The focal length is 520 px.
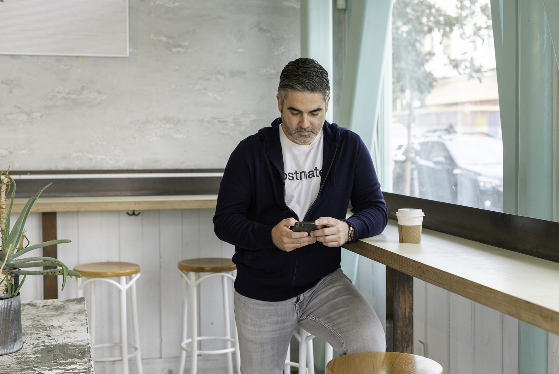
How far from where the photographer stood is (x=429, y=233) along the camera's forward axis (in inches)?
75.0

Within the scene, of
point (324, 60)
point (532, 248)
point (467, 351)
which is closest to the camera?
point (532, 248)

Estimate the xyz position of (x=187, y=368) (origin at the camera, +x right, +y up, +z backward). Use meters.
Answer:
(-0.59, -1.17, -3.36)

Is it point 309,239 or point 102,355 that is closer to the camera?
point 309,239

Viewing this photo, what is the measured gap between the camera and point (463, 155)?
8.43 ft

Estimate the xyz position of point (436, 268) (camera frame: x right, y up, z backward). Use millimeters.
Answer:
(395, -205, -1308)

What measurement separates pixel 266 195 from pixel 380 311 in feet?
3.93

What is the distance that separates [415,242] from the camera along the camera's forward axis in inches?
66.4

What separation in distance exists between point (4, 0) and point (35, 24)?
0.75ft

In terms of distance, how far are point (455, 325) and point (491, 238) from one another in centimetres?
64

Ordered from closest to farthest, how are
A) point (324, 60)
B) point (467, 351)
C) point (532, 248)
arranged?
point (532, 248), point (467, 351), point (324, 60)

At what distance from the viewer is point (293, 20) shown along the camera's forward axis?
350 centimetres

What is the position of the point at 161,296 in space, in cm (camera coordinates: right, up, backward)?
(-75, -70, -333)

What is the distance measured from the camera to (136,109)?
10.9 ft

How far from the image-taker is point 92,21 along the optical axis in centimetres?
327

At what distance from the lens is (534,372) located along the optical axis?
1.55 m

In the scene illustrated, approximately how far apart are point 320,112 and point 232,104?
1.64 m

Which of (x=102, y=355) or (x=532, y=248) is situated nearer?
(x=532, y=248)

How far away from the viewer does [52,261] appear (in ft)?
4.28

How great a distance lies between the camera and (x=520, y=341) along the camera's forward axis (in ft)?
5.22

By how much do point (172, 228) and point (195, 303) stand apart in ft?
2.20

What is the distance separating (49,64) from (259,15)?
1365 millimetres

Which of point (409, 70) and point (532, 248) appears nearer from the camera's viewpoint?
point (532, 248)
